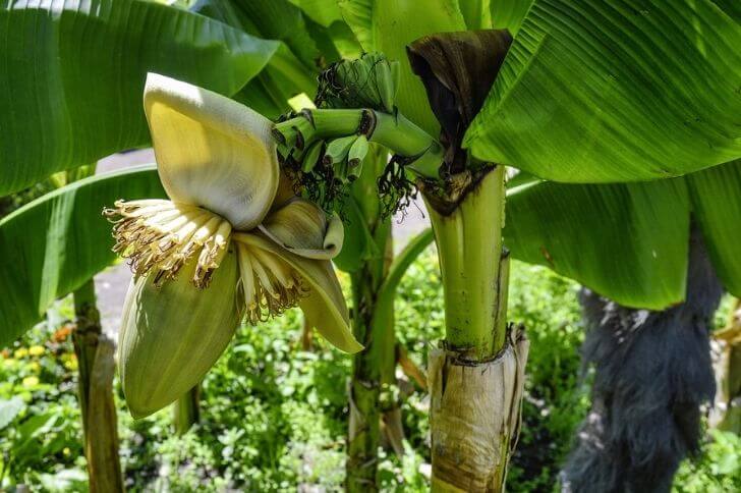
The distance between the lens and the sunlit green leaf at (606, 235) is 1420 millimetres.
